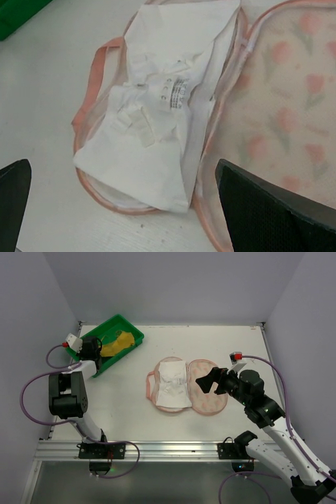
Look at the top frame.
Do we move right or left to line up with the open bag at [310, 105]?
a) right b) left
a) right

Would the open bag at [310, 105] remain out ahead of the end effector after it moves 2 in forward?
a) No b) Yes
b) Yes

